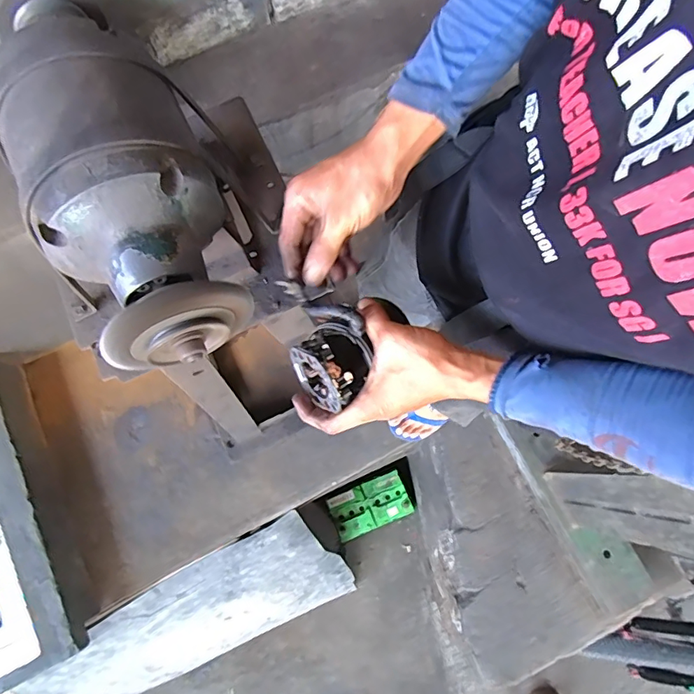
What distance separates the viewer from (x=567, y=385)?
368 mm

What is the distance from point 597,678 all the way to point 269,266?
2.045m

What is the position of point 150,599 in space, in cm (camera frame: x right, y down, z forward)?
(-53.8, 69.4, 132.0)

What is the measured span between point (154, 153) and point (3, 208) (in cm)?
75.1

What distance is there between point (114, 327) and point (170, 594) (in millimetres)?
1237

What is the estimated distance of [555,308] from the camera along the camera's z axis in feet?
1.074

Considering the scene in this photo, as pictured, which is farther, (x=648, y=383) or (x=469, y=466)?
(x=469, y=466)

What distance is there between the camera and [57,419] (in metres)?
1.371

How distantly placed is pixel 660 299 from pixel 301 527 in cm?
137.1

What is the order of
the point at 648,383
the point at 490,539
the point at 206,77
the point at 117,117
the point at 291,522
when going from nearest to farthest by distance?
1. the point at 648,383
2. the point at 117,117
3. the point at 206,77
4. the point at 490,539
5. the point at 291,522

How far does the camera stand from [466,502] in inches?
49.84

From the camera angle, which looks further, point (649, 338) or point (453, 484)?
point (453, 484)

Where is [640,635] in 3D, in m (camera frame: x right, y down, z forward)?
(0.831, 0.817, 1.363)

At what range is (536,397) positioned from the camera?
37.3 cm

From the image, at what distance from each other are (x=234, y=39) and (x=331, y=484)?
107.5cm

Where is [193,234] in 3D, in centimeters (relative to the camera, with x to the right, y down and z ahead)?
(-13.4, -9.9, 42.1)

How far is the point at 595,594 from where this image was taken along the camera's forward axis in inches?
46.00

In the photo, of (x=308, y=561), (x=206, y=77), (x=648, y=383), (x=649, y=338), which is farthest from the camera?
(x=308, y=561)

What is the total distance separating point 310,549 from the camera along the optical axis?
61.06 inches

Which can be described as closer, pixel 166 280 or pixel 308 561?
pixel 166 280

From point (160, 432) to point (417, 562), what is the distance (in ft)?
4.058

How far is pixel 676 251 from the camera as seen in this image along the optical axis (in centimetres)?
21.6

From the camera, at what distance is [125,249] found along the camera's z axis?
39.1 centimetres
